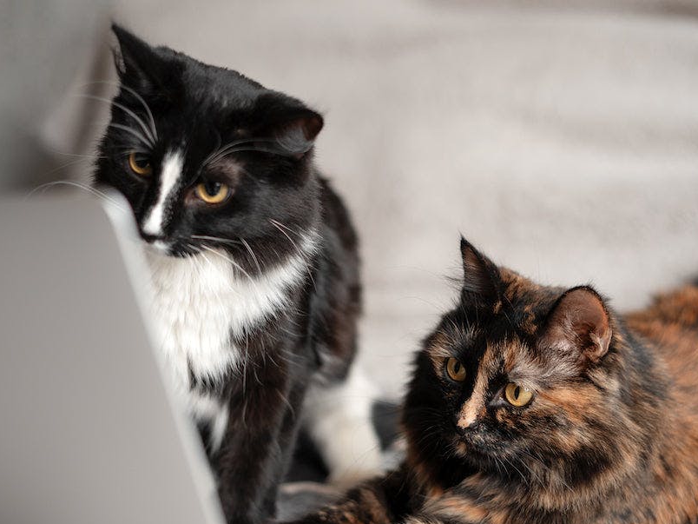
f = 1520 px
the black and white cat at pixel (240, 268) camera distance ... 102 centimeters.
